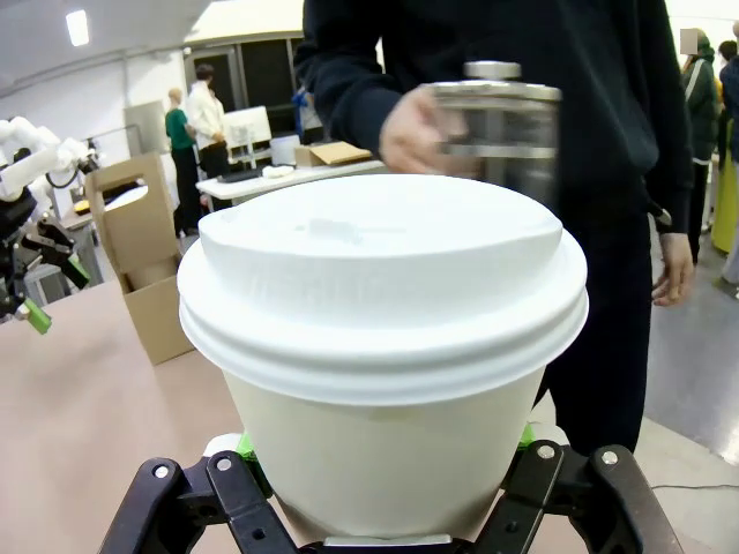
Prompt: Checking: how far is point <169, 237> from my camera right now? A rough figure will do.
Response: Somewhere near 49 centimeters.

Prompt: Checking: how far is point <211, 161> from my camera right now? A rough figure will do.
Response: Somewhere near 377 centimeters.

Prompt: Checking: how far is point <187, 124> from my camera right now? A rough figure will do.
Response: Somewhere near 370 centimeters.

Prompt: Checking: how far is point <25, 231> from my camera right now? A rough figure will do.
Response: Somewhere near 35 centimeters.

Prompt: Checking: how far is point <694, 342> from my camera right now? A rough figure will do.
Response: Somewhere near 167 centimeters.

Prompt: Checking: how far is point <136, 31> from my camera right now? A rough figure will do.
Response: Somewhere near 383 centimeters.

